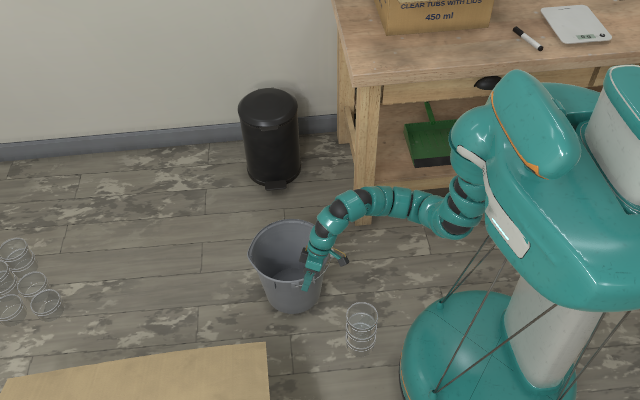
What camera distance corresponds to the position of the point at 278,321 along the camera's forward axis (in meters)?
2.15

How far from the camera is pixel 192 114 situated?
2688mm

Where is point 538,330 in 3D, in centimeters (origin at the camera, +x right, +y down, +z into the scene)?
(59.8, 35.7, 159.7)

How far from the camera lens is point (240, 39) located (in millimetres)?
2428

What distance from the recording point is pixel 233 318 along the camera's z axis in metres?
2.16

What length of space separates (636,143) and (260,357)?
113.0 centimetres

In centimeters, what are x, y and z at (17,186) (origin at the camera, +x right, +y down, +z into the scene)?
(-136.8, -6.1, 263.8)

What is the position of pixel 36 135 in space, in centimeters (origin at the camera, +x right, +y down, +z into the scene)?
(-130.1, -29.6, 267.6)

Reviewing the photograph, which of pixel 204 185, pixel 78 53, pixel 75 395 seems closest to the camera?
pixel 75 395

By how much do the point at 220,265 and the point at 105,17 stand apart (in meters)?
1.07

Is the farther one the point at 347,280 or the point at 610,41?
the point at 347,280

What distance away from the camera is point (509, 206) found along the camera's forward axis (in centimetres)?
118.1

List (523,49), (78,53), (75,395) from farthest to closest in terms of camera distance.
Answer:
1. (78,53)
2. (523,49)
3. (75,395)

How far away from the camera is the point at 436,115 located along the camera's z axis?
2533 millimetres

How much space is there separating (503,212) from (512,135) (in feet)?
0.60

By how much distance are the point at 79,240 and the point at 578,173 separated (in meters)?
1.98

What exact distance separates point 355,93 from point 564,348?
1.54m

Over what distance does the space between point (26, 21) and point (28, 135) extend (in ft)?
1.97

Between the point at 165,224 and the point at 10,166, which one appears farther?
the point at 10,166

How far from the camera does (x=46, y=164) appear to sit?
2.73m

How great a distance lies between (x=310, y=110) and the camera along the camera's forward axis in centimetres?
274.9

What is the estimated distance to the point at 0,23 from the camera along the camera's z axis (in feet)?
7.41

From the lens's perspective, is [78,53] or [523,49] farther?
[78,53]
